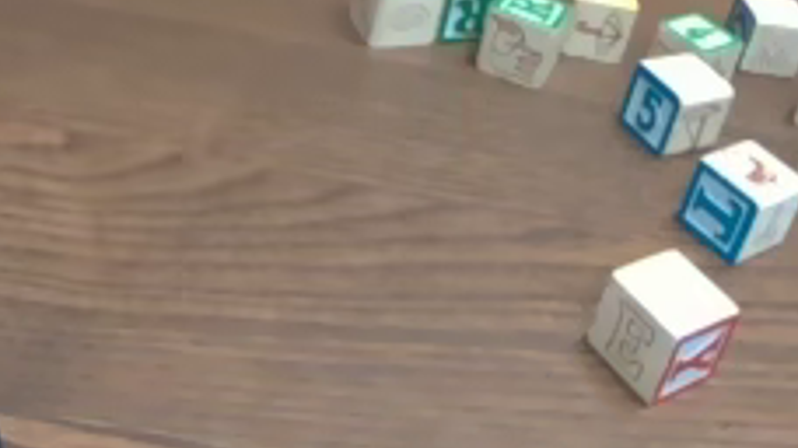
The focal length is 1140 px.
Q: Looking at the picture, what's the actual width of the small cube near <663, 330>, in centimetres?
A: 4.2 cm
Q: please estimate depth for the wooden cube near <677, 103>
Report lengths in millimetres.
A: 457 mm
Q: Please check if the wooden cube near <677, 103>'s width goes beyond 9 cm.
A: no
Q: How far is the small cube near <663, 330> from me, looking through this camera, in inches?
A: 13.2 in
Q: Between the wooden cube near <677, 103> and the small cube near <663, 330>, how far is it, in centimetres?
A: 13.9 cm
